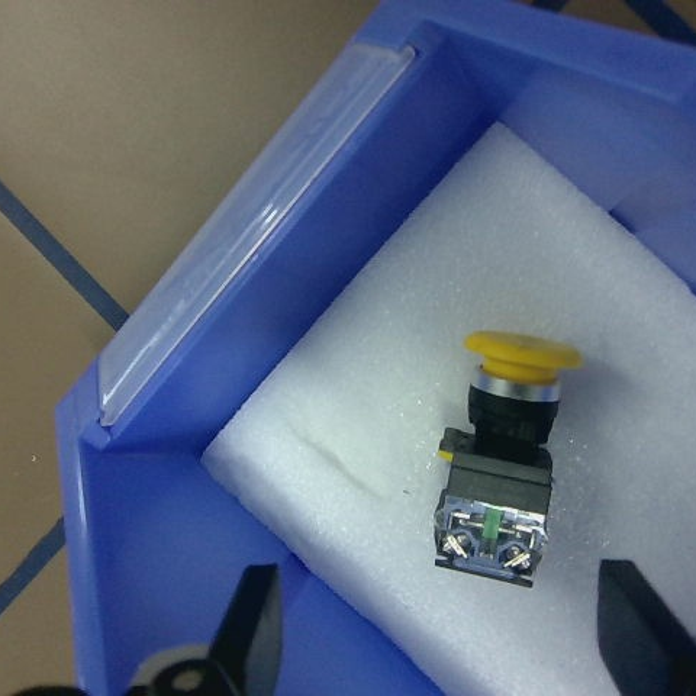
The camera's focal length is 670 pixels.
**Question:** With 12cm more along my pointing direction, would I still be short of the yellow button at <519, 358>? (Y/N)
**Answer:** N

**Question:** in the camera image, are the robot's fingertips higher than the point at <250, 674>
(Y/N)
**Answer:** Y.

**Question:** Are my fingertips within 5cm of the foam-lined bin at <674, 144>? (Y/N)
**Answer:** N

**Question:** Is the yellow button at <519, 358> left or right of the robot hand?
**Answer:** Right, I think.

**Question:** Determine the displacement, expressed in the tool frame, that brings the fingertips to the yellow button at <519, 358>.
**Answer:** Move 2.8cm to the right, 5.0cm up and 4.8cm forward.

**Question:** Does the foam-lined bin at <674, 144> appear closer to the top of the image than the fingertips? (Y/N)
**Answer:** Y.

